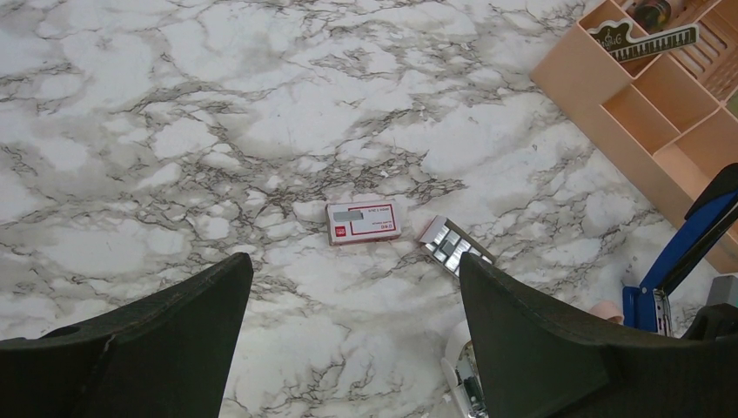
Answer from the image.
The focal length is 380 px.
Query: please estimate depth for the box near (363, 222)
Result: About 14.1 inches from the camera.
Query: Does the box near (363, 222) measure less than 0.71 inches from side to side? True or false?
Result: false
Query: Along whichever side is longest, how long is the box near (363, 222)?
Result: Roughly 2.7 inches.
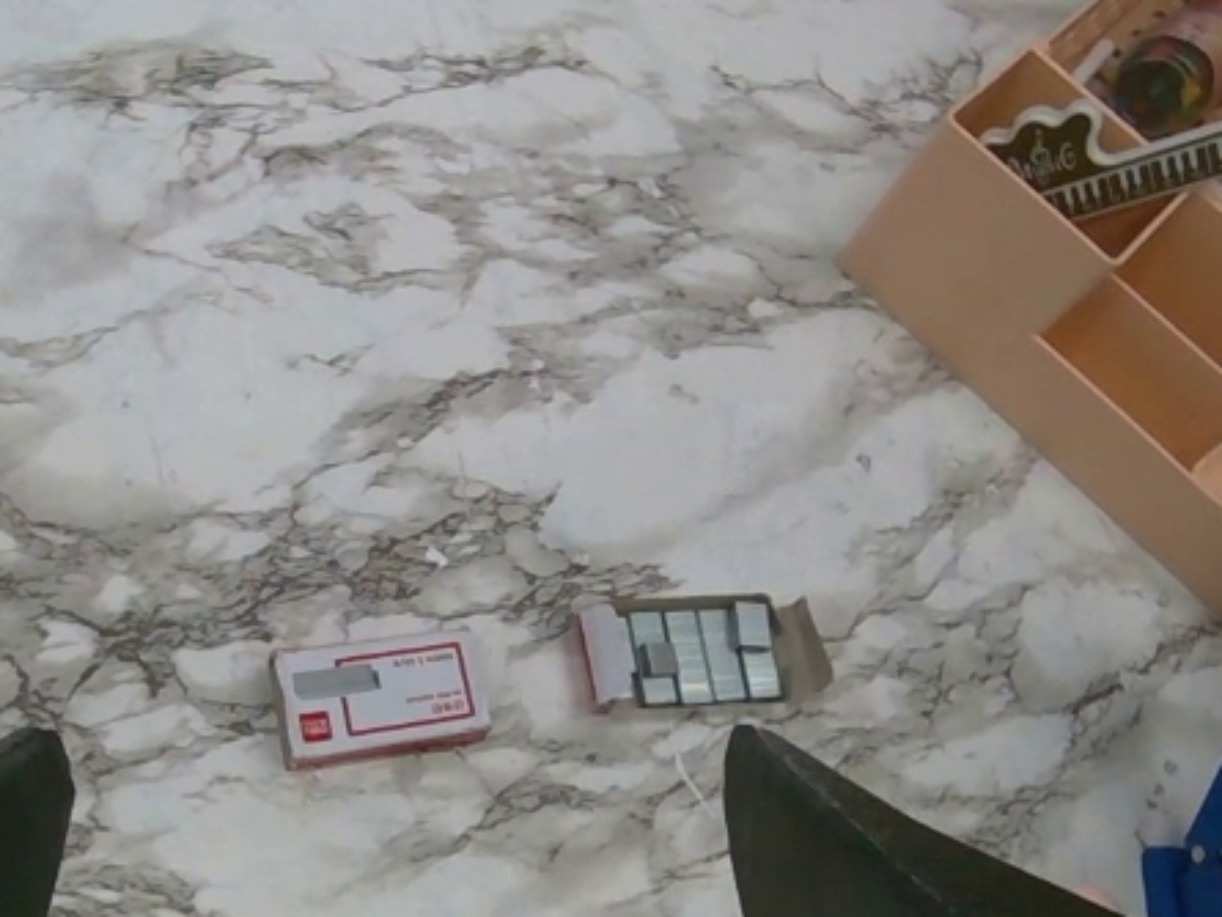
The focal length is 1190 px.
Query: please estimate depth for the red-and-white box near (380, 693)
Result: About 15.5 inches from the camera.
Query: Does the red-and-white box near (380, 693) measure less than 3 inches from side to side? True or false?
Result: true
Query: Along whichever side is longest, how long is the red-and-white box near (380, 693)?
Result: Roughly 2.6 inches.
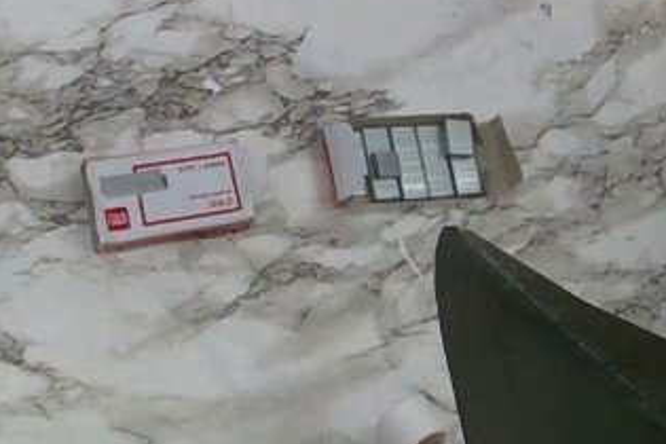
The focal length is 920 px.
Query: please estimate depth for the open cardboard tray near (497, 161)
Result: About 17.1 inches from the camera.
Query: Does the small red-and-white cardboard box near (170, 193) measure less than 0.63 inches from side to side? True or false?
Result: false
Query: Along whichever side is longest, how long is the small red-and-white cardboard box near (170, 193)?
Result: Roughly 2.6 inches.
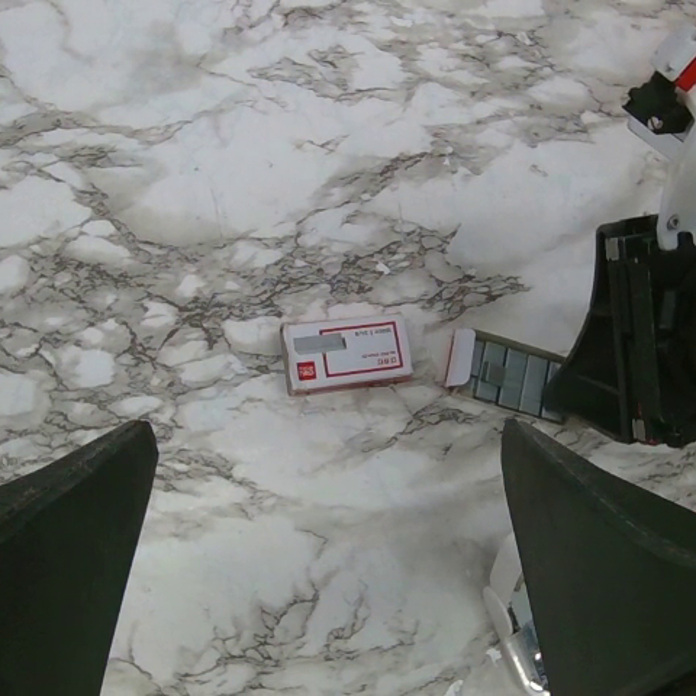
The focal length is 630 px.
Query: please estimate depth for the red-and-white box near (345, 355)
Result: About 13.5 inches from the camera.
